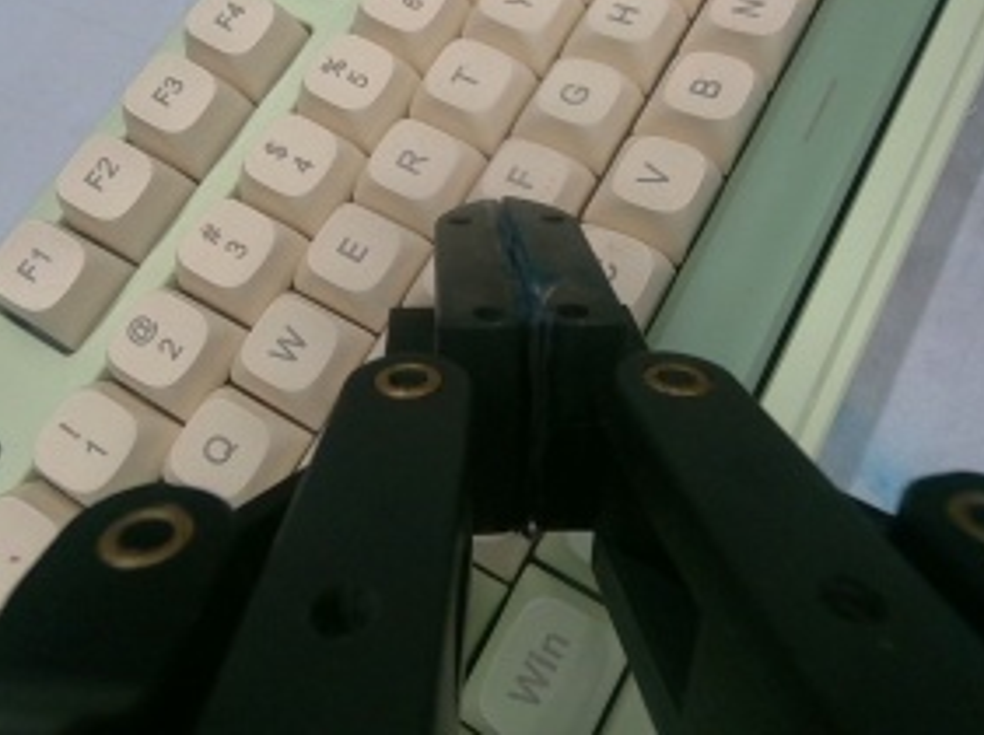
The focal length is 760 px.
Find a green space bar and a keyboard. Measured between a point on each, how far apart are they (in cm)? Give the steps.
Green space bar: at (723, 316), depth ≈ 11.3 cm
Keyboard: at (684, 64), depth ≈ 12.9 cm
Difference across the image ≈ 4.3 cm
Depth difference = 12.9 - 11.3 = 1.6 cm
Total distance = sqrt(difference across the image^2 + depth difference^2) = sqrt(4.3^2 + 1.6^2) = 4.6 cm
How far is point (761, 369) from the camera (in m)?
0.114
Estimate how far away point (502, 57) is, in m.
0.134
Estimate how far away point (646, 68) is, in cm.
13.2
